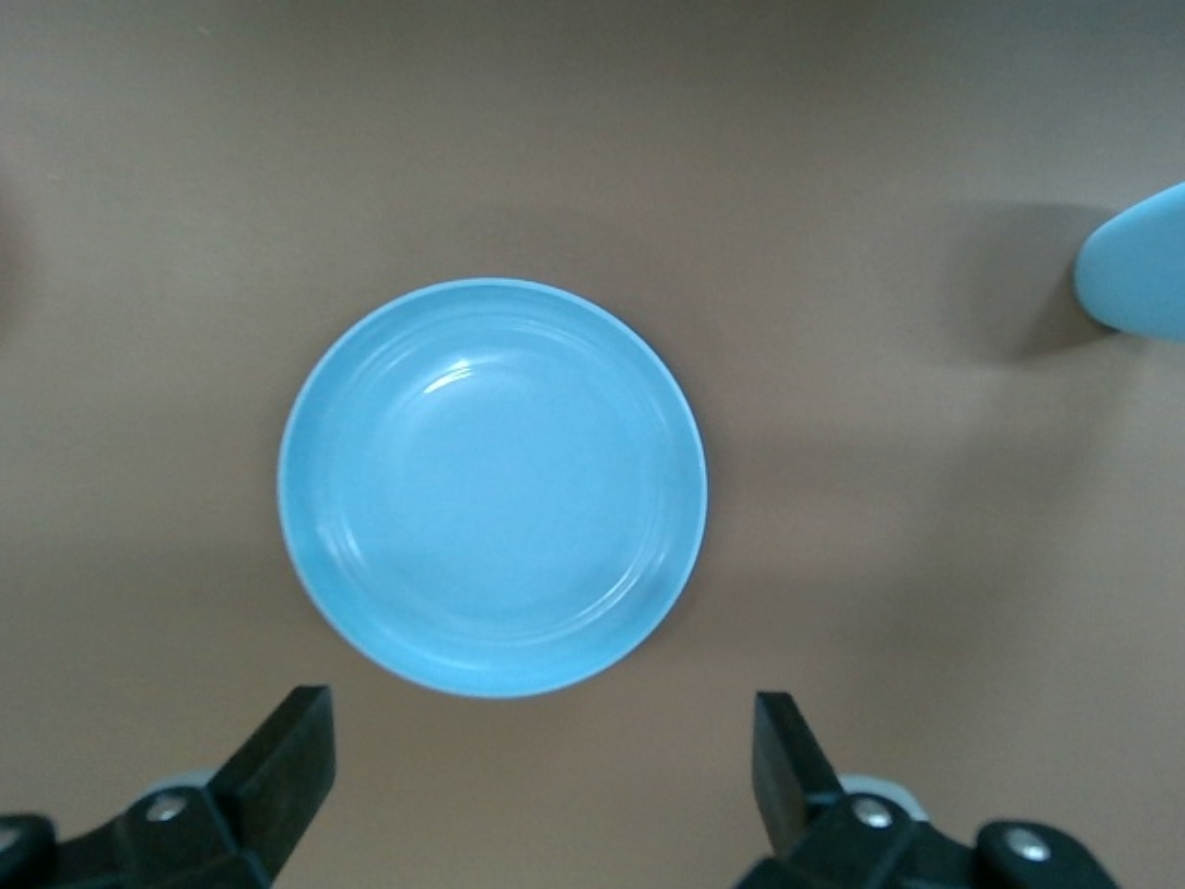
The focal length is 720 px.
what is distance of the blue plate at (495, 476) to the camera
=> ~35 cm
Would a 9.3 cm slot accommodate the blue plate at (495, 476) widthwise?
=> no
